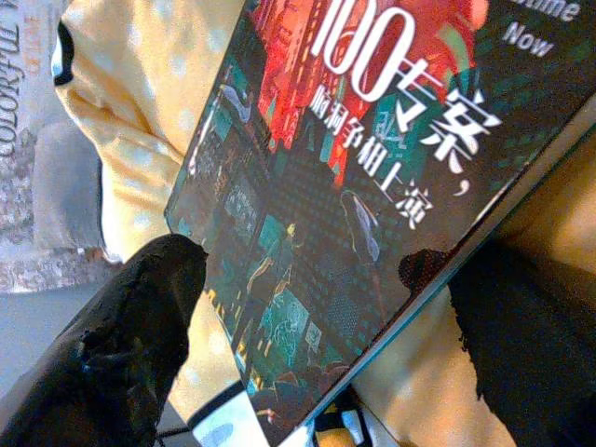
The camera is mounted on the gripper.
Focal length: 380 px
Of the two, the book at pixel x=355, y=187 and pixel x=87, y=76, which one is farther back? Looks like pixel x=87, y=76.
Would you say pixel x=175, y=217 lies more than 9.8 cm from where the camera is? yes
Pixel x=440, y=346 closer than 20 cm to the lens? yes
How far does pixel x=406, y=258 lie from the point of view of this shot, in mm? The depth is 81 mm.
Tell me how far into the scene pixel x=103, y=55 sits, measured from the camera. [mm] Around 200 mm.
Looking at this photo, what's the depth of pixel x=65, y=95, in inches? 8.6 in, roughly.
